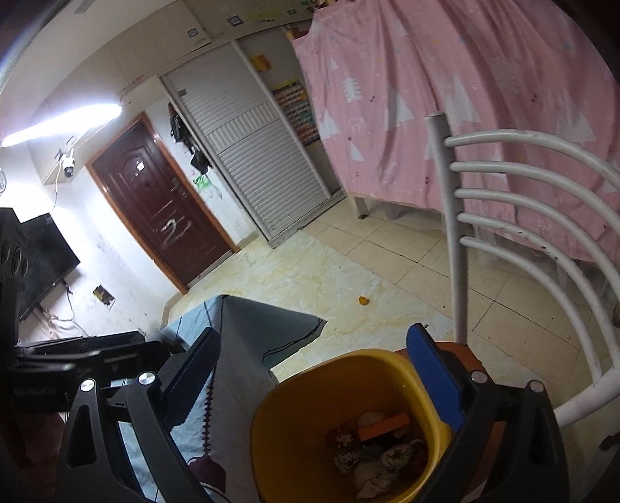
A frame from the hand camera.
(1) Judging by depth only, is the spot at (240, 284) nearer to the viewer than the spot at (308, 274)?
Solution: No.
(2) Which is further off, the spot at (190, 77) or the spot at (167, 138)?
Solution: The spot at (167, 138).
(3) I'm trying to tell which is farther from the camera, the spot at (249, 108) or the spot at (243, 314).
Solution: The spot at (249, 108).
